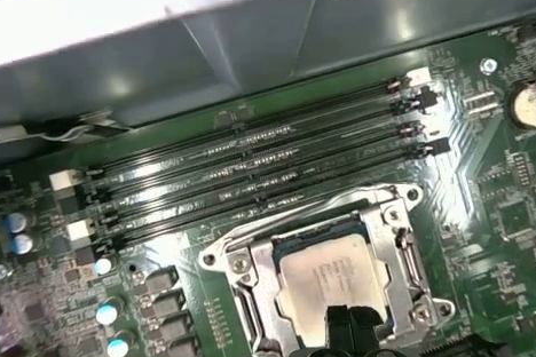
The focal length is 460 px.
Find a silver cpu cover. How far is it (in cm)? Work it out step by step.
Location: (355, 256)
Edges: (237, 306), (420, 256)
Span in pixels = sqrt((420 - 237)**2 + (306 - 256)**2) = 190 px
Physical span ~ 8.2 cm
Distance = focal length * physical span / span in pixels = 460 * 8.2 / 190 = 19.9 cm
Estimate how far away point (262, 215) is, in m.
0.198
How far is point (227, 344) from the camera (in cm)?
19.7
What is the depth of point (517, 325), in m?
0.213
